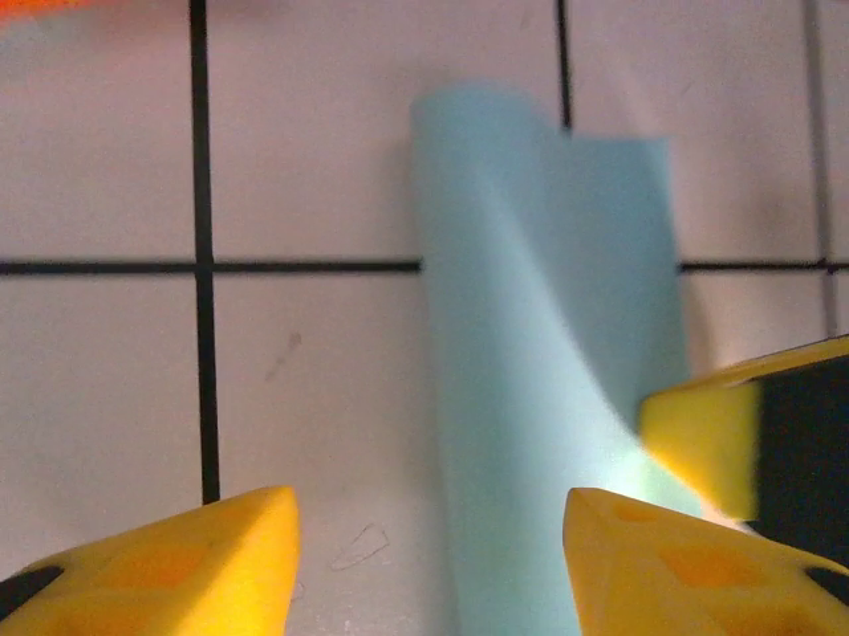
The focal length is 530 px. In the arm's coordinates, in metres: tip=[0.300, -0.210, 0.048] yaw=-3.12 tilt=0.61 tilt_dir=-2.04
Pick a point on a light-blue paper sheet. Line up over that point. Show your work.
Light-blue paper sheet: pixel (547, 231)
Spot straight below the gripper: (377, 465)
Gap right in the image ≈ 0.048 m
Gap up in the image ≈ 0.063 m
Image right, in the arm's axes = (cos(yaw), sin(yaw)) = (cos(-3.12), sin(-3.12)) = (-1.000, -0.022)
Image up, in the arm's axes = (-sin(yaw), cos(yaw)) = (0.022, -1.000)
Move = gap right × image right + gap up × image up = 0.048 × (-1.000, -0.022) + 0.063 × (0.022, -1.000) = (-0.047, -0.064) m
Target = tip + move = (0.300, -0.210) + (-0.047, -0.064) = (0.253, -0.274) m
Length of the move = √((-0.047)² + (-0.064)²) = 0.079 m
Lined up before moving (within 0.02 m)? 0.079 ≥ 0.02, so no
